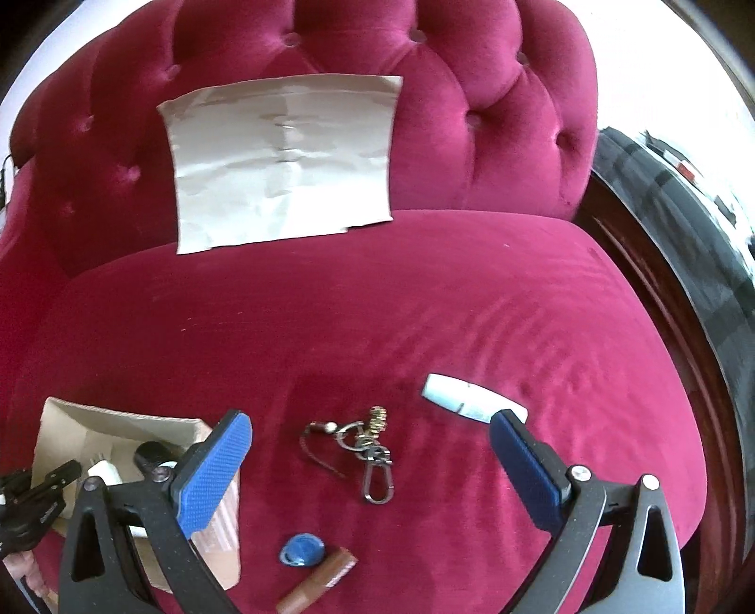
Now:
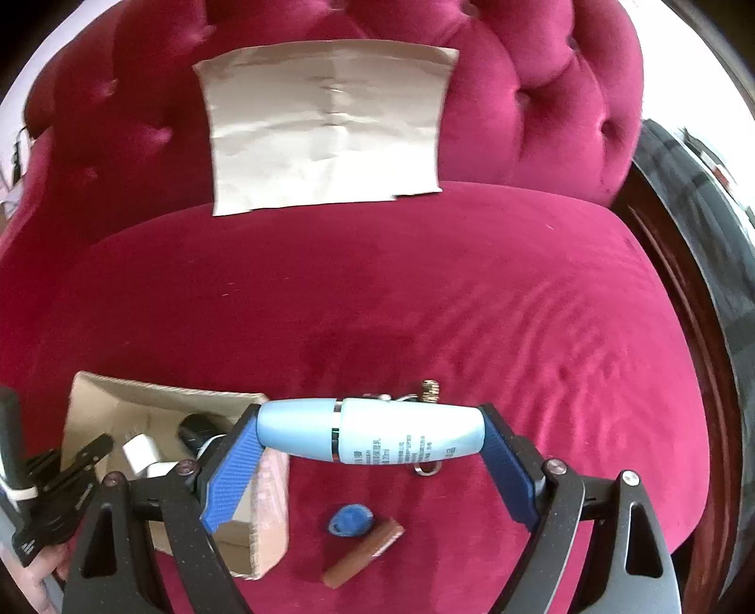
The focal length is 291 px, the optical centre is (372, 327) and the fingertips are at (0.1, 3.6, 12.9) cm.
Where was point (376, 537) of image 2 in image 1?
[328, 567]
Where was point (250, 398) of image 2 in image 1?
[197, 427]
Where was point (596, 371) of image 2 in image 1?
[563, 384]
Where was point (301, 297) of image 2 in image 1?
[255, 330]
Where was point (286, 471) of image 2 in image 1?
[237, 499]
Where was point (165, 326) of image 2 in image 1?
[132, 358]
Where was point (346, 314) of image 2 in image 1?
[298, 344]
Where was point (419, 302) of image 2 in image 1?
[369, 329]
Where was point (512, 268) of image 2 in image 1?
[465, 290]
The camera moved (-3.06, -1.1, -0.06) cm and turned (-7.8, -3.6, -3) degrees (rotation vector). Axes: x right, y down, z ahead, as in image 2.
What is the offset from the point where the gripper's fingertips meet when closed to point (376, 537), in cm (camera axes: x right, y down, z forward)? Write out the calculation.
Same point in image 1: (328, 567)
Lens distortion: too large to triangulate
Depth by eye ≈ 16.8 cm
Right of the camera ≈ 0.3 cm
Down from the camera ≈ 14.9 cm
Offset = (right, down, depth) - fingertips = (0.3, 14.9, 16.8) - (0.1, 3.6, 12.9) = (0.2, 11.3, 3.9) cm
If I closed now, would that point be between the fingertips? no
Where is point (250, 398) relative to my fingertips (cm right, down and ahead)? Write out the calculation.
Same point in image 1: (197, 427)
Lens distortion: too large to triangulate
Depth by eye ≈ 16.3 cm
Right of the camera ≈ -7.5 cm
Down from the camera ≈ 4.3 cm
Offset = (right, down, depth) - fingertips = (-7.5, 4.3, 16.3) - (0.1, 3.6, 12.9) = (-7.6, 0.7, 3.4) cm
If I closed now, would that point be between the fingertips? no
